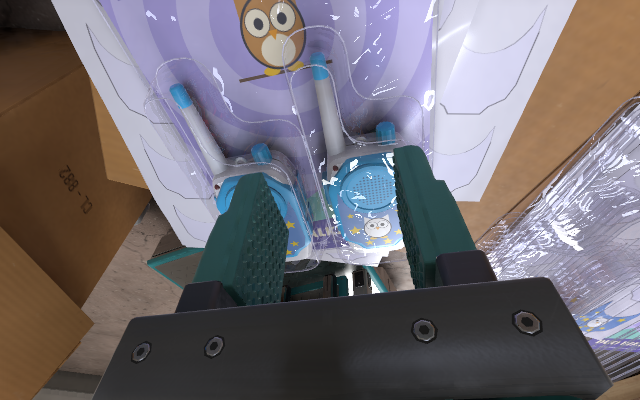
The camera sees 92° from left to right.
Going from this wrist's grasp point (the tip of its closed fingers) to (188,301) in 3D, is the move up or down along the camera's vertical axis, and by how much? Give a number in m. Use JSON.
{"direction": "down", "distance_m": 0.029}

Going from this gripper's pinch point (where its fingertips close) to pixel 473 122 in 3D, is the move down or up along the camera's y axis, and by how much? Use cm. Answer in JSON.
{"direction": "up", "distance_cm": 4.3}

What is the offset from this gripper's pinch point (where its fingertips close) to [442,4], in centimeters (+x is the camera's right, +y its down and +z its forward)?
(4.9, -8.6, 0.8)

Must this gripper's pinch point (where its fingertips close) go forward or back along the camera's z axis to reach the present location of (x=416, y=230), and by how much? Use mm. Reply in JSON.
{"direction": "back", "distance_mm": 47}

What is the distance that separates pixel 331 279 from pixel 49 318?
1.805 feet

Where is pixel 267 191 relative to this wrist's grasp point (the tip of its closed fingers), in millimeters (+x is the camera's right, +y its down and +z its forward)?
(-28, -1, -6)

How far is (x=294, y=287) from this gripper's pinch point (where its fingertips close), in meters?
0.784

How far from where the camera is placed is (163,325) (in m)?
0.072

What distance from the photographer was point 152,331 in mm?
72

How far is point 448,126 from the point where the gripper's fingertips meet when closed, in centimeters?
9.7

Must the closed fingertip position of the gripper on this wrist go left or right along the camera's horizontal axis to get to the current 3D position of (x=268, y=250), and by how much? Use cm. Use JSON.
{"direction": "left", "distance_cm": 2.6}

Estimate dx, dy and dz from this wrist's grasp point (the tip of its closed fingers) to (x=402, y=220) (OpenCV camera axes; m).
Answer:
(0.024, 0.010, -0.018)

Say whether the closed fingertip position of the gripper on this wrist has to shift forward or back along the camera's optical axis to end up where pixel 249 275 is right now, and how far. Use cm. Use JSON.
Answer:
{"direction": "back", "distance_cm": 3.4}

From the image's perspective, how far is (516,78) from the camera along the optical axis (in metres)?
0.162

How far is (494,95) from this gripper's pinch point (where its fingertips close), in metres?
0.112

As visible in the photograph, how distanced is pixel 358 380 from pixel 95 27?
0.190 m

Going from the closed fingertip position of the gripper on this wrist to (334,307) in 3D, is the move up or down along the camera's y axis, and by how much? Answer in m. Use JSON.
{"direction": "down", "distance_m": 0.025}

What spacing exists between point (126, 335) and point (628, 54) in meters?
0.239

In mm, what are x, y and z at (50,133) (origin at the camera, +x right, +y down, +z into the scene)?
(-365, -90, 416)

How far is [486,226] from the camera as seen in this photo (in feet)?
0.791
